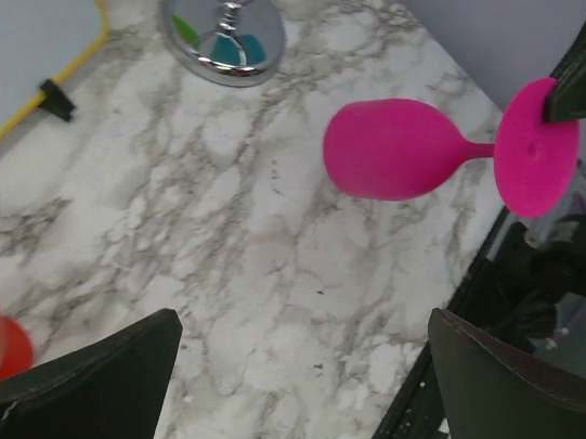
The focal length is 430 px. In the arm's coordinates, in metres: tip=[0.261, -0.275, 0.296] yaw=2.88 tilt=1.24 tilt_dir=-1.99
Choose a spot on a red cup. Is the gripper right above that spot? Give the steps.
Red cup: pixel (2, 349)
Going straight down, the gripper lands at: (189, 376)
Gap right in the image ≈ -0.120 m
Gap up in the image ≈ 0.002 m
Image right, in the arm's axes = (cos(yaw), sin(yaw)) = (cos(2.88), sin(2.88)) = (-0.966, 0.259)
Image up, in the arm's axes = (-sin(yaw), cos(yaw)) = (-0.259, -0.966)
Move = gap right × image right + gap up × image up = -0.120 × (-0.966, 0.259) + 0.002 × (-0.259, -0.966) = (0.115, -0.033) m
Goal = tip + move = (0.261, -0.275) + (0.115, -0.033) = (0.376, -0.308) m
Distance to move = √(0.115² + (-0.033)²) = 0.120 m
Lined up (within 0.02 m)? 0.120 ≥ 0.02, so no
